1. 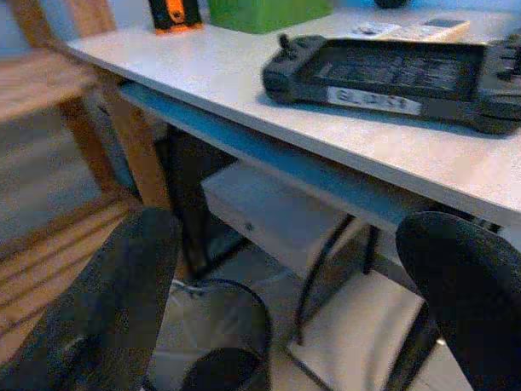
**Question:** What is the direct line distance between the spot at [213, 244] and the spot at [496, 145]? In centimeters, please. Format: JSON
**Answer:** {"estimate_cm": 84.4}

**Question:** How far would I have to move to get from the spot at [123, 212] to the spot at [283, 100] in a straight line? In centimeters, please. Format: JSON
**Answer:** {"estimate_cm": 93.6}

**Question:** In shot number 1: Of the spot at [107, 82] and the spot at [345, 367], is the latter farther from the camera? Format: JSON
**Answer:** {"estimate": true}

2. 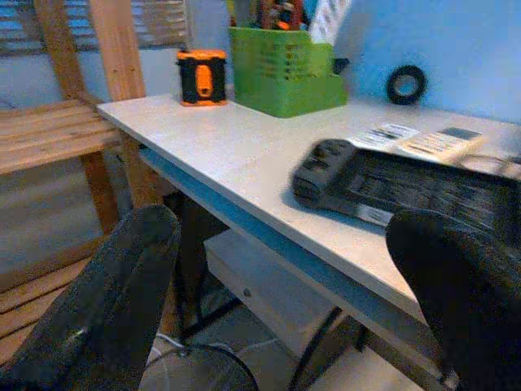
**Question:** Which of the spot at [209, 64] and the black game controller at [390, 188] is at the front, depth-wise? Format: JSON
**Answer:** {"estimate": "black game controller at [390, 188]"}

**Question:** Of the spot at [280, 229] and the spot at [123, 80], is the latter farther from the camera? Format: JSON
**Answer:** {"estimate": true}

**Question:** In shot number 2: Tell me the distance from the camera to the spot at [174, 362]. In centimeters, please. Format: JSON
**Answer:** {"estimate_cm": 72.9}

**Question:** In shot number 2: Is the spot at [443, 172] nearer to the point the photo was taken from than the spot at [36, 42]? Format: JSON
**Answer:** {"estimate": true}

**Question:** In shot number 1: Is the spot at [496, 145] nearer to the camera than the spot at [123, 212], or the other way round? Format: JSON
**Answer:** {"estimate": "spot at [496, 145]"}

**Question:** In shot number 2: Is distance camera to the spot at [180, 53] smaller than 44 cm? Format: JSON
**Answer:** {"estimate": false}

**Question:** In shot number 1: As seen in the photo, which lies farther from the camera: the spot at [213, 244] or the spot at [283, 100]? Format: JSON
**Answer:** {"estimate": "spot at [213, 244]"}

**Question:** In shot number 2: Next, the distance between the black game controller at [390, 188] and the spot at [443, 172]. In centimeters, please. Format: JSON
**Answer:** {"estimate_cm": 5.3}

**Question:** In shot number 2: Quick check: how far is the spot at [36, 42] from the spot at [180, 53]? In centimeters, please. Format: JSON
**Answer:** {"estimate_cm": 57.4}

